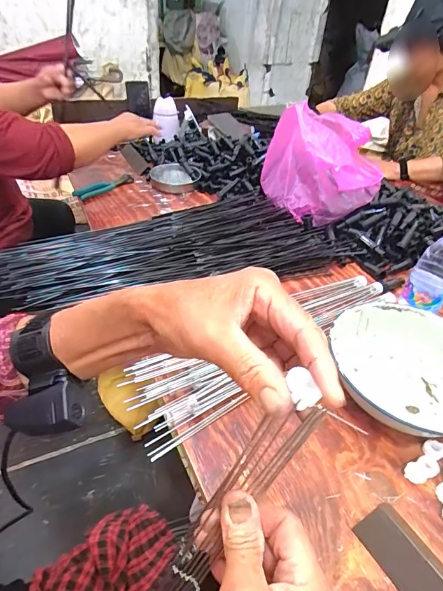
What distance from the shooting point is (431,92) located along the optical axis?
1114mm

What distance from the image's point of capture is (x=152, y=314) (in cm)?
24.8

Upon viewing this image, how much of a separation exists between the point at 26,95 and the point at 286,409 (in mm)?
1020

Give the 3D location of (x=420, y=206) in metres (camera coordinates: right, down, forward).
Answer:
(0.434, -0.194, 0.809)

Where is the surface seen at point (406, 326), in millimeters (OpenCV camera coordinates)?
(277, 46, 556)

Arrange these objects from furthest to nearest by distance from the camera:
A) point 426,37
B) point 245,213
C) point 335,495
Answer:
point 426,37
point 245,213
point 335,495

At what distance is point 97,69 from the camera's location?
2.07m

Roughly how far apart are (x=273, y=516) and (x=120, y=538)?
31.3 cm

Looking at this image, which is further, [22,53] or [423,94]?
[22,53]

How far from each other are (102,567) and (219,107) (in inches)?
50.05

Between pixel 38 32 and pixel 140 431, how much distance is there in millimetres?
1983

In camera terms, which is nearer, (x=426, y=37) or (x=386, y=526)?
(x=386, y=526)

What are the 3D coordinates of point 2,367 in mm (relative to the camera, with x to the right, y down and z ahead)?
(-175, 58, 295)

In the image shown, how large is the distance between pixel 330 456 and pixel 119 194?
751 mm

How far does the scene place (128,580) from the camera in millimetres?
442

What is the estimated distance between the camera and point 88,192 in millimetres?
877

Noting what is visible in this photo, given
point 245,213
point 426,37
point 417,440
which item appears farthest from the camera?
point 426,37

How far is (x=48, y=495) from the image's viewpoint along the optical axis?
3.431ft

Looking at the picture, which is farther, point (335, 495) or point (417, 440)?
point (417, 440)

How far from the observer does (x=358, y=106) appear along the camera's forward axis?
1.25 m

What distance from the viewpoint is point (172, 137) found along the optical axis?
43.73 inches

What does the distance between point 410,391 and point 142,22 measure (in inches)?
90.70

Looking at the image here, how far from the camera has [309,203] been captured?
30.73 inches
